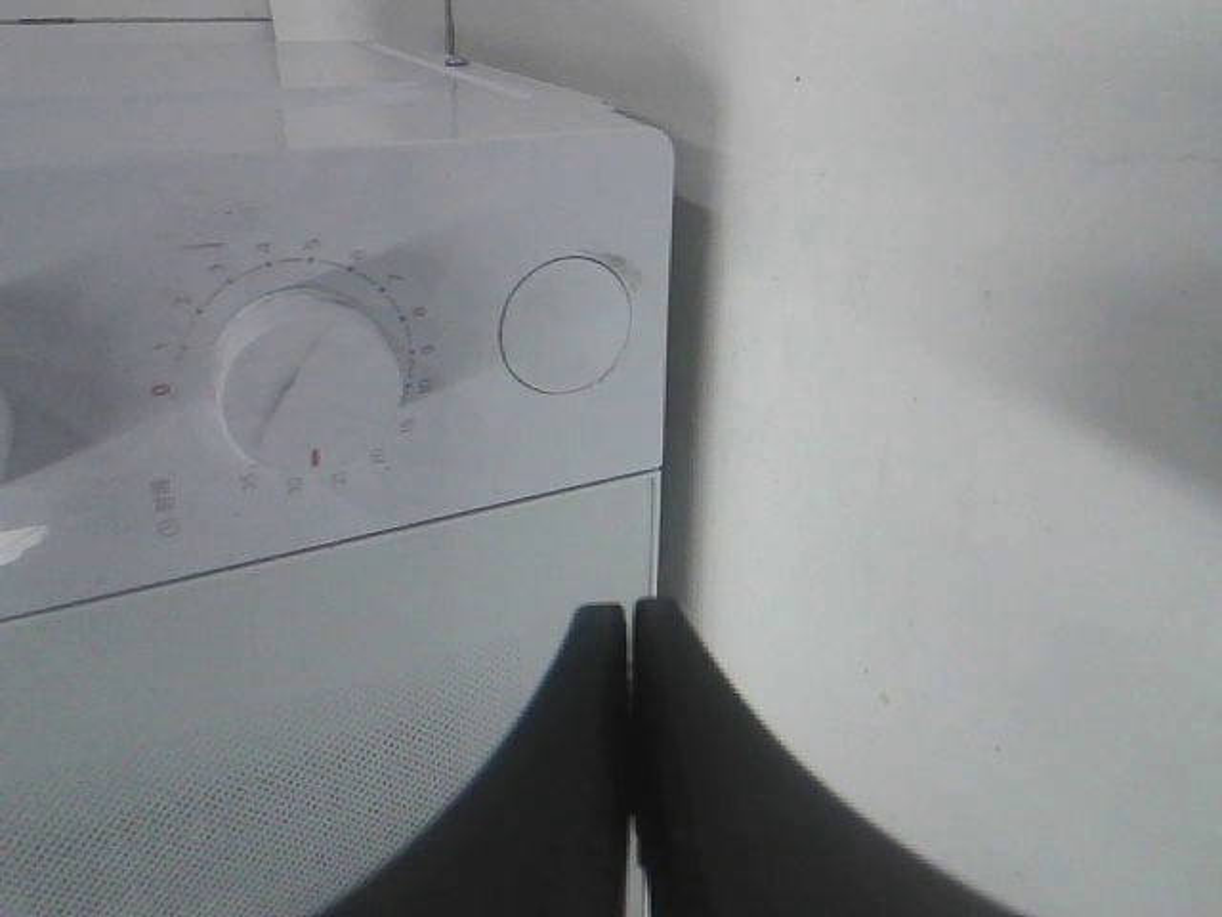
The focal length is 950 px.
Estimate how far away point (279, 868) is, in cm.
26.7
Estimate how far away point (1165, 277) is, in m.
0.141
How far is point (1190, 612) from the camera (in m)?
0.142
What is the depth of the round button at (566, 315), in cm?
24.1
